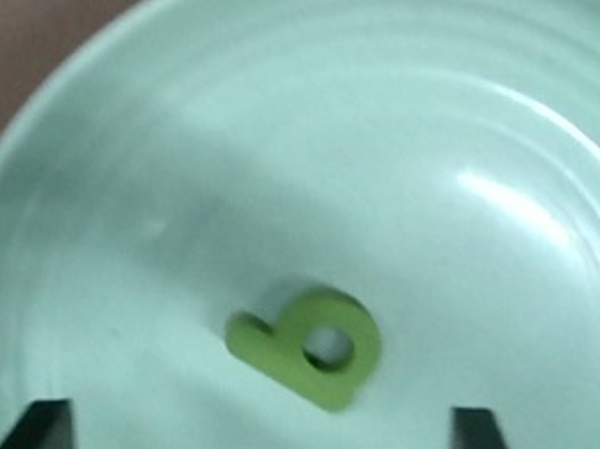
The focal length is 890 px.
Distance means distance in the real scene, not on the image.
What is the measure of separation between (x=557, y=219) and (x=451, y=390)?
0.156 feet

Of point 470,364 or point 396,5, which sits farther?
point 470,364

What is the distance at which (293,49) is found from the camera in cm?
18.6

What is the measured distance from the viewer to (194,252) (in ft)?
0.662

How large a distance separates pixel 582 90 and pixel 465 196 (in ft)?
0.115

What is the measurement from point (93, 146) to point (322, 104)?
5.0 centimetres

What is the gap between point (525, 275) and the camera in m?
0.209

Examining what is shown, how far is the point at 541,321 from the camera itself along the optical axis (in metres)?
0.212

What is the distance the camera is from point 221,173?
19.7cm

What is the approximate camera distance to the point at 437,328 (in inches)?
8.32

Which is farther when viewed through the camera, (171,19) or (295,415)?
(295,415)

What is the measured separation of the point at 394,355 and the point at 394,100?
0.197 ft

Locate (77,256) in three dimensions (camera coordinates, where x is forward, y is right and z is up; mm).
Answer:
(197, -48, -7)

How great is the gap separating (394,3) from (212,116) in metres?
0.045

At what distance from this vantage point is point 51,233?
191mm

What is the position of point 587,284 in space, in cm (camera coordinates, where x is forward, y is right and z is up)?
(21.1, 6.8, -1.4)

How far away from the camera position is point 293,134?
196 millimetres

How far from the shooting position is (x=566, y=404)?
218 mm

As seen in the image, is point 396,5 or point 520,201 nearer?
point 396,5

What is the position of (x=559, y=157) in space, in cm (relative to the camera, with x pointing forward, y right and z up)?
(20.1, 5.9, 1.5)

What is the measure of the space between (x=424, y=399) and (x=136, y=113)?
3.76 inches
